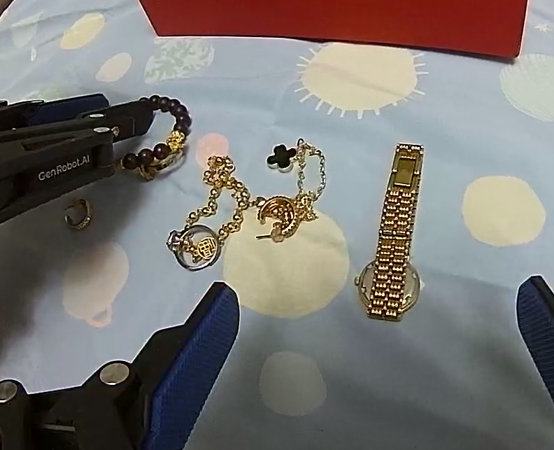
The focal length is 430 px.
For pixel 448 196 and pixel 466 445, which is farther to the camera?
pixel 448 196

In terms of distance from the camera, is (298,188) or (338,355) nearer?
(338,355)

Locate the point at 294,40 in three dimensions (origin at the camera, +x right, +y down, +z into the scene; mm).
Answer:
(7, -105, 232)

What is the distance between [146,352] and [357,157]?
0.127 meters

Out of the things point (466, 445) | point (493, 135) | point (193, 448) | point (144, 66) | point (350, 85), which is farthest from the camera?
point (144, 66)

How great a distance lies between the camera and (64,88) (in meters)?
0.278

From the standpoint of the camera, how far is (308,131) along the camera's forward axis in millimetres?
197

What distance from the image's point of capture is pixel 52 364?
175 mm

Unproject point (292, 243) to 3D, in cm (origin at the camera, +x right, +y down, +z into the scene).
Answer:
(0.6, 0.7, 17.3)

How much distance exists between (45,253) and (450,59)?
236mm

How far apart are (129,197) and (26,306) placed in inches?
3.23

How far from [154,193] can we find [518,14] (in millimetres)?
193

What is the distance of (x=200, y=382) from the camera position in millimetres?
96

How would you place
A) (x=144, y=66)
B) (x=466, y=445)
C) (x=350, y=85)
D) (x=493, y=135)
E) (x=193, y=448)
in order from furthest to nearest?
(x=144, y=66), (x=350, y=85), (x=493, y=135), (x=193, y=448), (x=466, y=445)

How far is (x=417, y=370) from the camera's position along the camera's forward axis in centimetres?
13.6

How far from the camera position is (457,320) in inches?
5.50

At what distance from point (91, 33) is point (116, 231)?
20.2cm

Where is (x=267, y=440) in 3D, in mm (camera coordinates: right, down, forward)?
(-7, 76, 139)

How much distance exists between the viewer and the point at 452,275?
0.148m

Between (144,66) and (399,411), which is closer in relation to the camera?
(399,411)

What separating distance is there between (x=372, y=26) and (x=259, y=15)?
0.067 meters

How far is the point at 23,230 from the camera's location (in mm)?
220

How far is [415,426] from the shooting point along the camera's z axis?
0.419 feet
